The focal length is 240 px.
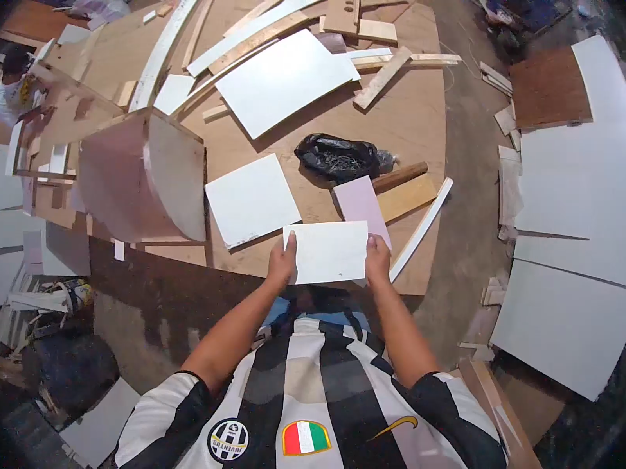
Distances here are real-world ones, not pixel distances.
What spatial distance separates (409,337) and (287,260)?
12.89 inches

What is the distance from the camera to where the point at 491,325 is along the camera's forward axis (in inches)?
57.27

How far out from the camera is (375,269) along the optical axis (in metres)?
0.532

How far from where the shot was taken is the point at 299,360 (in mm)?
340

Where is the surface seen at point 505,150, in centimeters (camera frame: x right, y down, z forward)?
(153.0, -65.1, 135.7)

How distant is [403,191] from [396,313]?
1.170ft

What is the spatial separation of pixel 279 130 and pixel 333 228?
1.142 feet

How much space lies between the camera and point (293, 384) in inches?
11.13

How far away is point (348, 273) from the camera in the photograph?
1.963ft

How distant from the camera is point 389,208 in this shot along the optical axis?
2.153 ft

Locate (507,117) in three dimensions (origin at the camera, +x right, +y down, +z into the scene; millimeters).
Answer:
(1665, -983, 1355)

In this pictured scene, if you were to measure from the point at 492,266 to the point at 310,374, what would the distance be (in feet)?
5.823

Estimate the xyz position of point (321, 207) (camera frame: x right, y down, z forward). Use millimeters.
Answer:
(25, -78, 689)

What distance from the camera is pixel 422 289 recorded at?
72.7 centimetres

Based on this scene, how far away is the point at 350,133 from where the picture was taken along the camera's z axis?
2.219ft

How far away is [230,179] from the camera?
0.654 metres

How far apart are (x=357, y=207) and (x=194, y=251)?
517 mm

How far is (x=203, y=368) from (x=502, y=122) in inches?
91.81
